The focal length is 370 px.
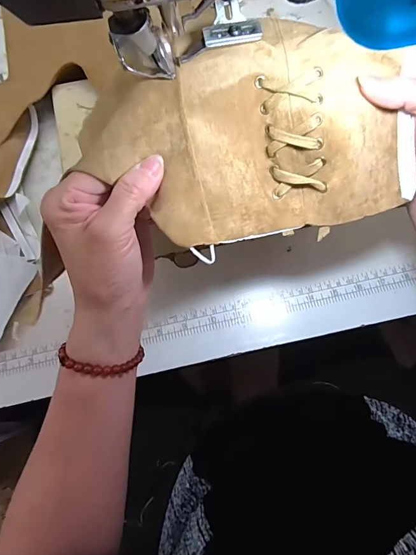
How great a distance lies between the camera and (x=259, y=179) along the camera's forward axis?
25.1 centimetres

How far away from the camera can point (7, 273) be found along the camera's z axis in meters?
0.384

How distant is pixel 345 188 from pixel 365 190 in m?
0.020

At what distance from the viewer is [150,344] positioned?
0.374 metres

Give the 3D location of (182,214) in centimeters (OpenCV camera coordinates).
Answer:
(-1.5, -3.8, 22.0)

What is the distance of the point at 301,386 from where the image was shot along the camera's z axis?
19.02 inches

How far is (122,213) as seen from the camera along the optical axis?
21.6 cm

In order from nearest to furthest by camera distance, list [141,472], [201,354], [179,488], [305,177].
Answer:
[305,177] < [201,354] < [179,488] < [141,472]

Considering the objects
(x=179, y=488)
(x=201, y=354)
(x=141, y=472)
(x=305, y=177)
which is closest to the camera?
(x=305, y=177)

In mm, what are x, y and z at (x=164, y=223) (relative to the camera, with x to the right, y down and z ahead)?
(-26, -33, 219)

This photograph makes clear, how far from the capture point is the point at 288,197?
257 millimetres

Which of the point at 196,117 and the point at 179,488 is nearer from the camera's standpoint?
the point at 196,117

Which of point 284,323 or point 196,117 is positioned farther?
point 284,323

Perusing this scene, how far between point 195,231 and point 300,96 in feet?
0.351

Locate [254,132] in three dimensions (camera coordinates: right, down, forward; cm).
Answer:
(3.2, -9.8, 24.0)

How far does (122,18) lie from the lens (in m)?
0.182

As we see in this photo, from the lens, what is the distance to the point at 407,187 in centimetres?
25.6

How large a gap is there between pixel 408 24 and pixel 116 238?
0.561 feet

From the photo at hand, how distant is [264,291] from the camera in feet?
1.269

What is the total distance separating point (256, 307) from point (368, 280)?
12.0 cm

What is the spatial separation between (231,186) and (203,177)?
2.0 cm

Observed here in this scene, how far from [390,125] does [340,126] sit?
0.042m

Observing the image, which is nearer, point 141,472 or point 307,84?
point 307,84
